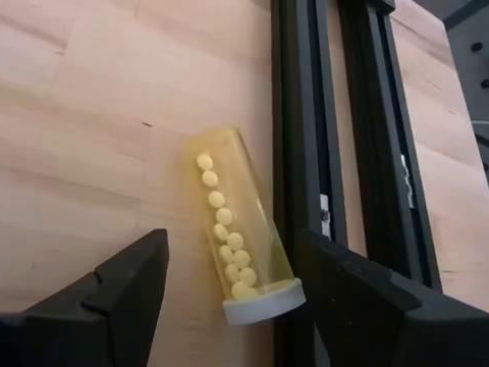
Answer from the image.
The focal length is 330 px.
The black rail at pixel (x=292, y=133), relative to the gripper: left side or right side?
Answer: The black rail at pixel (x=292, y=133) lies to the gripper's right.
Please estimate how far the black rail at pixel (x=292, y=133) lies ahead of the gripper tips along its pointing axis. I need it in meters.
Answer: Projected onto the approach axis, the distance from the fingertips to the black rail at pixel (x=292, y=133) comes to 0.037 m.
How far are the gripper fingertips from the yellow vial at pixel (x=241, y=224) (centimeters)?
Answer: The yellow vial at pixel (x=241, y=224) lies roughly 0.6 cm from the fingertips.
